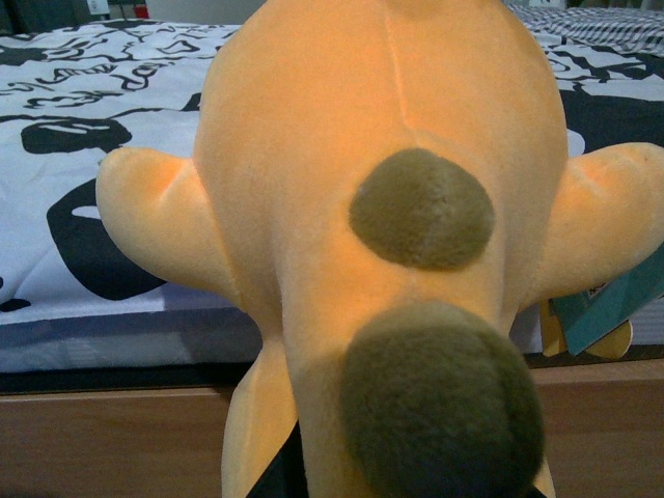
Input: I want to know how far the spot at (x=141, y=42) is from the camera. (in cm) A rough figure will do.
Output: About 80 centimeters.
Input: Is the spot at (x=44, y=236) out past 9 centimeters from the camera? True or false?
Output: True.
Input: How much distance separates the camera from the spot at (x=437, y=57) (cm)? A rough figure will do.
Output: About 9 centimeters.
Input: From the camera, how far is the spot at (x=467, y=62) (cm)? A rough figure will do.
Output: About 10 centimeters.
Input: what is distance of the spot at (x=441, y=36) to the camera
(in cm) A rough figure will do.
Output: About 10 centimeters.
Input: What's the range from the camera to the spot at (x=605, y=264) (cm)? A rough figure will do.
Output: About 12 centimeters.
Input: What's the depth of the spot at (x=167, y=353) in this frame (cm)? A rough figure will do.
Output: About 24 centimeters.
